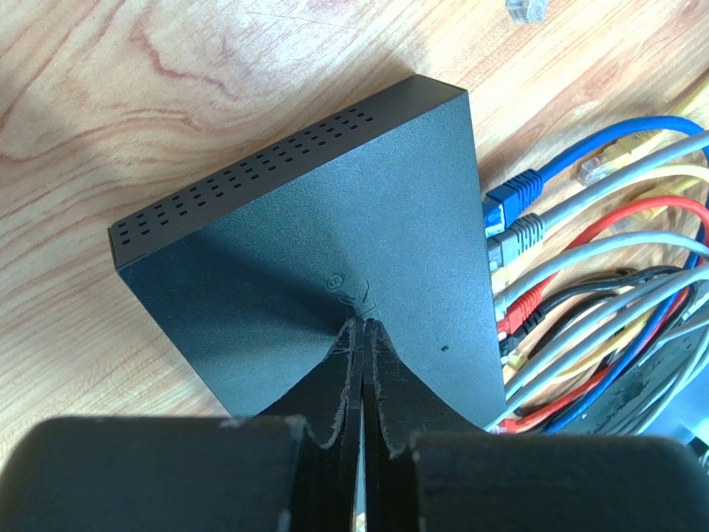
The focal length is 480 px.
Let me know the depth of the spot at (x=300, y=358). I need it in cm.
Approx. 14.6 cm
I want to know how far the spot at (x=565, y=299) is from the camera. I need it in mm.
Approx. 270 mm
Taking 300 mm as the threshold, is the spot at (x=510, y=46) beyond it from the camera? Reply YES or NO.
NO
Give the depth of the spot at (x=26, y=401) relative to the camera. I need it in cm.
Approx. 14.2 cm
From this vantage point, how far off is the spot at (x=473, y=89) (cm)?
Approx. 16.1 cm
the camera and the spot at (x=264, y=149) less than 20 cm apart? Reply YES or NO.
YES
